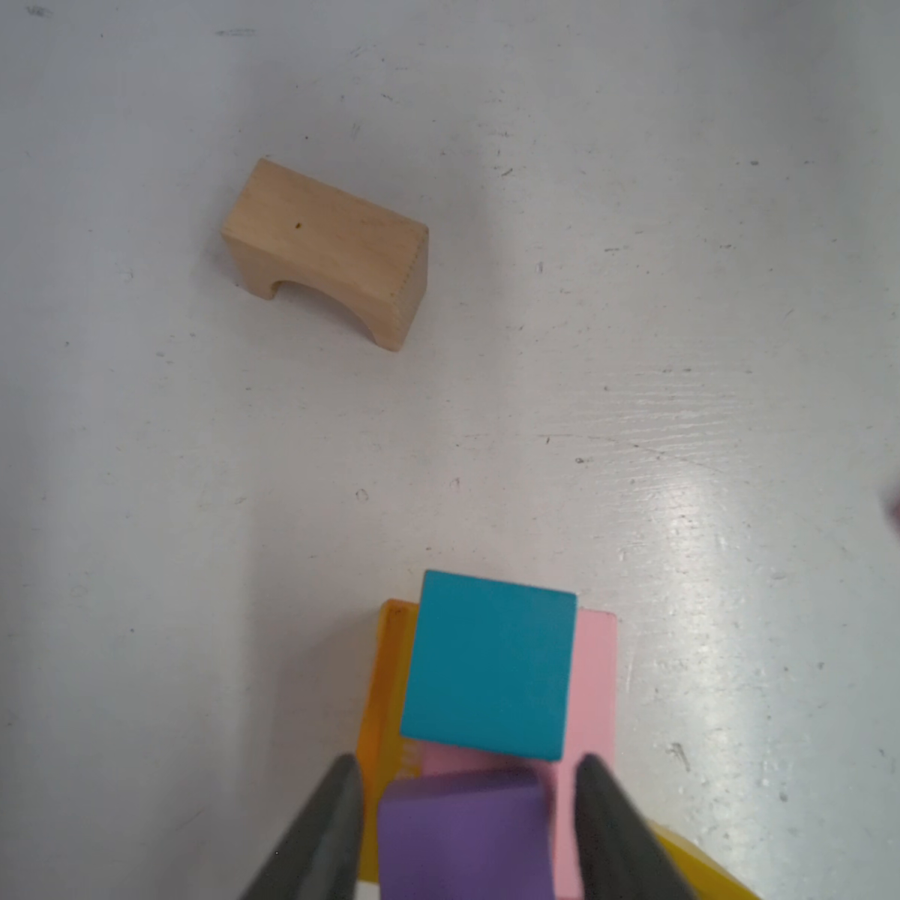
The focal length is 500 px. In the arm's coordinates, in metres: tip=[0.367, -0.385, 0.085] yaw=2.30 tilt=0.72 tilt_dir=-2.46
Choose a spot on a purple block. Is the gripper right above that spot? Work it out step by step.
Purple block: at (460, 826)
Going straight down, the gripper lands at: (458, 785)
Error right in the picture ~ 0.000 m
Error up in the picture ~ -0.005 m
Picture right, in the arm's axes = (cos(yaw), sin(yaw)) = (cos(2.30), sin(2.30)) = (-0.666, 0.746)
Picture up, in the arm's axes = (-sin(yaw), cos(yaw)) = (-0.746, -0.666)
Move = error right * picture right + error up * picture up = 0.000 * (-0.666, 0.746) + (-0.005) * (-0.746, -0.666) = (0.004, 0.003) m
New position = tip + move = (0.367, -0.385) + (0.004, 0.003) = (0.371, -0.382) m
Length of the move = sqrt(0.004**2 + 0.003**2) = 0.005 m
Lined up (within 0.02 m)? 0.005 < 0.02, so yes
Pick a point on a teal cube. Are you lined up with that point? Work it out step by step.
Teal cube: at (486, 698)
Going straight down, the gripper lands at: (458, 785)
Error right in the picture ~ 0.005 m
Error up in the picture ~ 0.014 m
Picture right, in the arm's axes = (cos(yaw), sin(yaw)) = (cos(2.30), sin(2.30)) = (-0.666, 0.746)
Picture up, in the arm's axes = (-sin(yaw), cos(yaw)) = (-0.746, -0.666)
Move = error right * picture right + error up * picture up = 0.005 * (-0.666, 0.746) + 0.014 * (-0.746, -0.666) = (-0.014, -0.006) m
New position = tip + move = (0.367, -0.385) + (-0.014, -0.006) = (0.353, -0.391) m
Length of the move = sqrt((-0.014)**2 + (-0.006)**2) = 0.015 m
Lined up (within 0.02 m)? 0.015 < 0.02, so yes
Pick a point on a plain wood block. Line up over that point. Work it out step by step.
Plain wood block: at (310, 235)
Going straight down, the gripper lands at: (458, 785)
Error right in the picture ~ -0.043 m
Error up in the picture ~ 0.141 m
Picture right, in the arm's axes = (cos(yaw), sin(yaw)) = (cos(2.30), sin(2.30)) = (-0.666, 0.746)
Picture up, in the arm's axes = (-sin(yaw), cos(yaw)) = (-0.746, -0.666)
Move = error right * picture right + error up * picture up = -0.043 * (-0.666, 0.746) + 0.141 * (-0.746, -0.666) = (-0.077, -0.126) m
New position = tip + move = (0.367, -0.385) + (-0.077, -0.126) = (0.290, -0.511) m
Length of the move = sqrt((-0.077)**2 + (-0.126)**2) = 0.148 m
Lined up before the move (within 0.02 m)? 0.148 >= 0.02, so no
